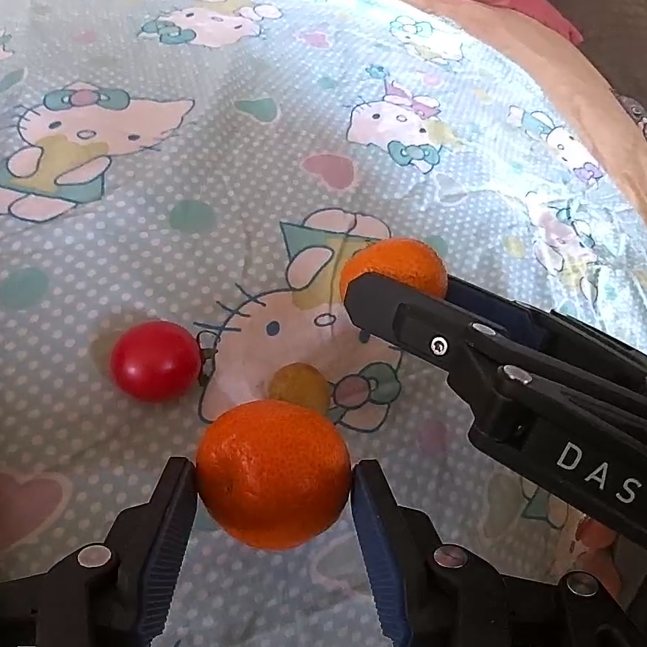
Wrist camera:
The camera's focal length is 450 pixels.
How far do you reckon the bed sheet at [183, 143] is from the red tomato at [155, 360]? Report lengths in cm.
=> In the real scene, the bed sheet at [183, 143] and the red tomato at [155, 360] are separated by 12.7 centimetres, point to point.
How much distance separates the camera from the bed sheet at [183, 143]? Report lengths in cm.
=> Along the camera's viewing axis, the bed sheet at [183, 143] is 20.8 centimetres out.
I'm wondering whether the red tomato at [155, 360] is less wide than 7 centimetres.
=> yes
